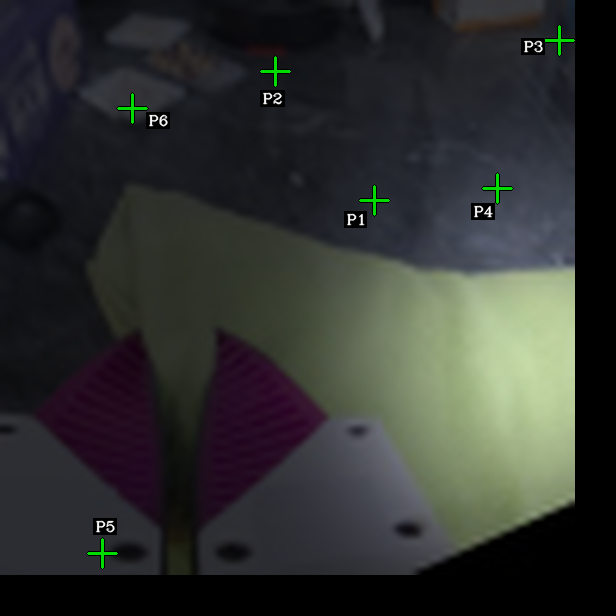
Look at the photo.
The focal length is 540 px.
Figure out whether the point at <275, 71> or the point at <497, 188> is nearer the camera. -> The point at <497, 188>.
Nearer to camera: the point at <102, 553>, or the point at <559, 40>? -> The point at <102, 553>.
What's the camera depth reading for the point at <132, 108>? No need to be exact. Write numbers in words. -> Four hundred thirty-nine millimetres.
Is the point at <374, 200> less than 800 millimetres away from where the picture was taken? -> Yes.
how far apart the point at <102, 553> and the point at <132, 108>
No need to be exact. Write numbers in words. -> Four hundred twenty-nine millimetres.
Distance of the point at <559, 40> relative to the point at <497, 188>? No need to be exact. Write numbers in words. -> Three hundred forty-two millimetres.
